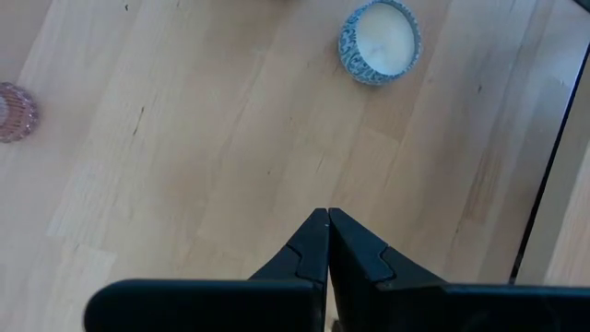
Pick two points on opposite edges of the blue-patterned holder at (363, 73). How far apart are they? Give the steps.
True span ~ 6.8 cm
Edge pixels: (341, 61), (417, 23)
Span in the image = sqrt((417 - 341)**2 + (61 - 23)**2) = 85 px
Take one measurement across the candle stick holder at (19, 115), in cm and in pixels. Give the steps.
True span ~ 3.3 cm
Edge pixels: (19, 88), (19, 139)
Span in the image = 139 - 88 = 51 px
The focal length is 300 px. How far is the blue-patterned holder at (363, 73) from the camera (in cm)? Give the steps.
Distance from the camera = focal length * true span / span in the image = 300 * 6.8 / 85 = 24.0 cm
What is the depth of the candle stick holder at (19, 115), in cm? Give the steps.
Distance from the camera = focal length * true span / span in the image = 300 * 3.3 / 51 = 19.4 cm
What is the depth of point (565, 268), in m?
0.134
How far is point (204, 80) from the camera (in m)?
0.224
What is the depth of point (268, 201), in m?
0.243
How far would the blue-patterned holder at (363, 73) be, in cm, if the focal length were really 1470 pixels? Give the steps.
Distance from the camera = focal length * true span / span in the image = 1470 * 6.8 / 85 = 117.6 cm
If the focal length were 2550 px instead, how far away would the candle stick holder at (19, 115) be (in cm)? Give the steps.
Distance from the camera = focal length * true span / span in the image = 2550 * 3.3 / 51 = 165.0 cm
